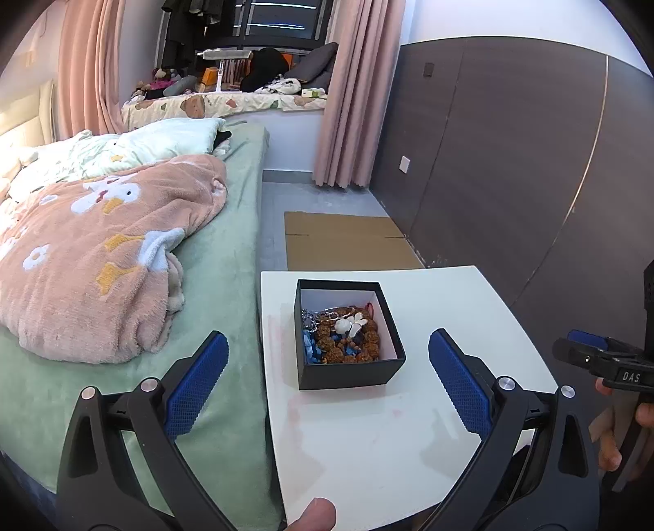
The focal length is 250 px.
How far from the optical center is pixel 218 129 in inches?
32.15

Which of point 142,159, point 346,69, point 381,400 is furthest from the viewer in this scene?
point 346,69

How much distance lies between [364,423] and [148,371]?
0.256 metres

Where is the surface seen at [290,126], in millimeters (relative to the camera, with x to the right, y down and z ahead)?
(-258, -939, 1553)

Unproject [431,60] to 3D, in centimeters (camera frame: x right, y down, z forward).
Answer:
(58.9, -114.5, 99.0)

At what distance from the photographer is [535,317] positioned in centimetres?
59.7

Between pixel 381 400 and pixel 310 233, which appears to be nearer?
pixel 381 400

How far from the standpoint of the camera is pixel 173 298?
0.970ft

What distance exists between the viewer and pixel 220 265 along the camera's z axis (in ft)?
1.265

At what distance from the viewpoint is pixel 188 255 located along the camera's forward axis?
1.277 feet

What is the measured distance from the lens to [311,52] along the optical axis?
1531 mm

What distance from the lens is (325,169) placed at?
1.641 m

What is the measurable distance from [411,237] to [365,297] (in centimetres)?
114.9

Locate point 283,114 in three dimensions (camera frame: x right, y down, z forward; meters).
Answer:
(-0.299, -1.011, 1.487)

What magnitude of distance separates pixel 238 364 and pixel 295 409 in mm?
86

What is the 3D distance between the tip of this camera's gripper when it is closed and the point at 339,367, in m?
0.114

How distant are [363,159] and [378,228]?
57.0cm

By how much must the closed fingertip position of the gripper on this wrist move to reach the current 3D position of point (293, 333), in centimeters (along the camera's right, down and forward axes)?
(-4.3, 5.6, 17.9)

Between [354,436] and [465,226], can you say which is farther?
[465,226]

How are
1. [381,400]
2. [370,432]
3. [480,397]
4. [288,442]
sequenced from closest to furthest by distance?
[480,397] < [288,442] < [370,432] < [381,400]

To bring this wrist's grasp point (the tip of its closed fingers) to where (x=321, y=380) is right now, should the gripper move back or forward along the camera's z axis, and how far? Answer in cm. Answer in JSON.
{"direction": "forward", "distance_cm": 10.7}

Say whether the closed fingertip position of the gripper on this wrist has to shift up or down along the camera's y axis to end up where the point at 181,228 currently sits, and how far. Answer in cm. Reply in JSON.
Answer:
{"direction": "up", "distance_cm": 9.0}

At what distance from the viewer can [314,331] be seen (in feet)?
0.933

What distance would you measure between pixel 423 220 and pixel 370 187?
78.0 centimetres

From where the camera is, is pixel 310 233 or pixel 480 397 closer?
pixel 480 397

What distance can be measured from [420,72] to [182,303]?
5.336ft

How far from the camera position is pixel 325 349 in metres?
0.270
